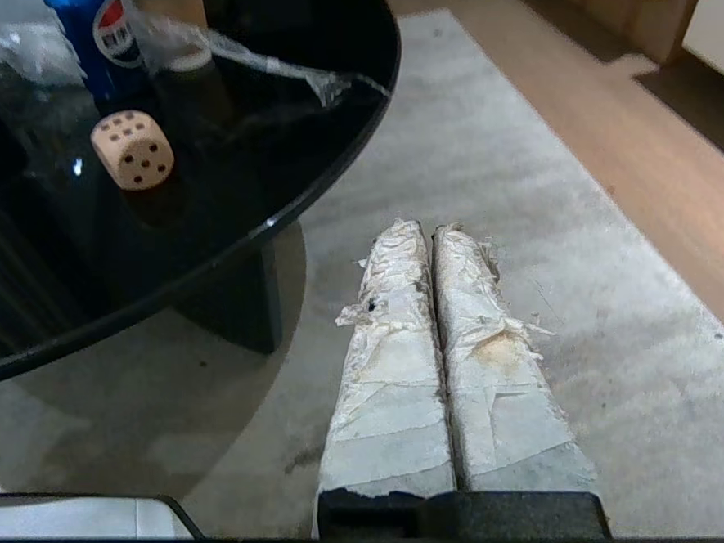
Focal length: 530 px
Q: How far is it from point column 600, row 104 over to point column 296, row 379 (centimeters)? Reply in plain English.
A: Straight-line distance, point column 600, row 104 to point column 296, row 379: 100.3 centimetres.
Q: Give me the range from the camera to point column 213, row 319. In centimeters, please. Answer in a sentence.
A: The distance between the lens and point column 213, row 319 is 83.3 centimetres.
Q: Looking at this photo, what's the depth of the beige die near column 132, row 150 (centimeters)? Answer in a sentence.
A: The beige die near column 132, row 150 is at a depth of 44.2 centimetres.
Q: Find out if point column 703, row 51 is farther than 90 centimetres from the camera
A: yes
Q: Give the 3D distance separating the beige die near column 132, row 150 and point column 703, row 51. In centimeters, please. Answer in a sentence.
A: As the crow flies, the beige die near column 132, row 150 to point column 703, row 51 is 127.3 centimetres.
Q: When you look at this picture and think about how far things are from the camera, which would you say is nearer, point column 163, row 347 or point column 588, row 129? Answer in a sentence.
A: The nearer to the camera, of point column 163, row 347 and point column 588, row 129, is point column 163, row 347.
